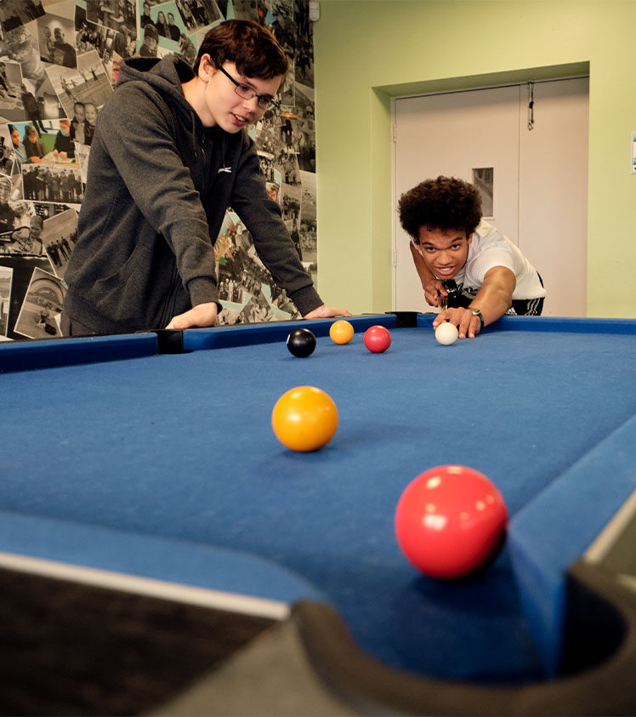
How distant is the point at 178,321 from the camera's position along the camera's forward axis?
2201 millimetres

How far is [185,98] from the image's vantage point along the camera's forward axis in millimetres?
2445

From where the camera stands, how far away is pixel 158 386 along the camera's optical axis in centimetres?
145

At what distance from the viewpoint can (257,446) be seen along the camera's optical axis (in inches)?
37.4

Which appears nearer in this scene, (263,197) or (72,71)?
(263,197)

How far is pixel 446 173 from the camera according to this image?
5355 millimetres

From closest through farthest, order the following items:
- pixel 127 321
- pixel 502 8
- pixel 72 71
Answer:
pixel 127 321, pixel 72 71, pixel 502 8

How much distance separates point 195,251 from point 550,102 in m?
3.82

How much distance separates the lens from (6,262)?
328 centimetres

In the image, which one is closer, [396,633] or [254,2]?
[396,633]

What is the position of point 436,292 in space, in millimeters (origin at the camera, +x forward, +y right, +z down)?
(3570, 608, -340)

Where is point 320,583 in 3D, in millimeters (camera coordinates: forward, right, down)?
(521, 2, 169)

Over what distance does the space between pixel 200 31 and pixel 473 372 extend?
3.73 meters

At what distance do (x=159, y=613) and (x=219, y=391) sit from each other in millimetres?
992

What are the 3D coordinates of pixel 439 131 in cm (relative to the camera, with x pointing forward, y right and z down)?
(534, 93, -174)

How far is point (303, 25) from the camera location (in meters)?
5.35

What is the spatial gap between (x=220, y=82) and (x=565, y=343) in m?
1.44

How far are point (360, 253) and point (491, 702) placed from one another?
530cm

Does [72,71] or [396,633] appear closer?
[396,633]

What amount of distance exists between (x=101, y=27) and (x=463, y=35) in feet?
8.23

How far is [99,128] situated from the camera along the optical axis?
229 cm

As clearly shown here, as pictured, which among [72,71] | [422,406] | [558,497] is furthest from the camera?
[72,71]

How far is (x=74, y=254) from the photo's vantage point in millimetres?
2463
